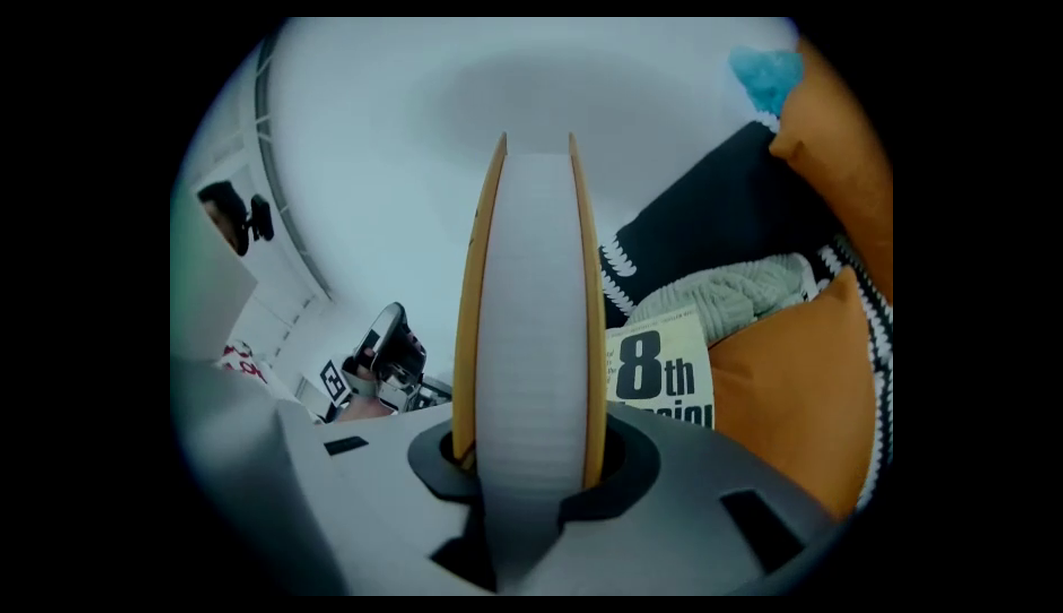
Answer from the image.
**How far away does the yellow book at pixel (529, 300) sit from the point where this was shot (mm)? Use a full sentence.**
From the viewpoint of this photo, the yellow book at pixel (529, 300) is 65 mm away.

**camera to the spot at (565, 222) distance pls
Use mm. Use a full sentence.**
The spot at (565, 222) lies at roughly 74 mm from the camera.

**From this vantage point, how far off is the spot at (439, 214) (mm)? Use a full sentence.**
The range from the camera to the spot at (439, 214) is 456 mm.

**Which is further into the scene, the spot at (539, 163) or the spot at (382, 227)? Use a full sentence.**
Of the spot at (539, 163) and the spot at (382, 227), the one farther from the camera is the spot at (382, 227).

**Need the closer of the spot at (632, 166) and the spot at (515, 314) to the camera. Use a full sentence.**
Between the spot at (632, 166) and the spot at (515, 314), the one more in the foreground is the spot at (515, 314).

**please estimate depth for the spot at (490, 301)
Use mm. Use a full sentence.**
Measured from the camera, the spot at (490, 301) is 66 mm away.

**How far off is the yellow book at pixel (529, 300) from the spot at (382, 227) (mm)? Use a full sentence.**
Between the spot at (382, 227) and the yellow book at pixel (529, 300), the distance is 838 mm.

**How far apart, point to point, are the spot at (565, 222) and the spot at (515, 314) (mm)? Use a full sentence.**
Between the spot at (565, 222) and the spot at (515, 314), the distance is 49 mm.

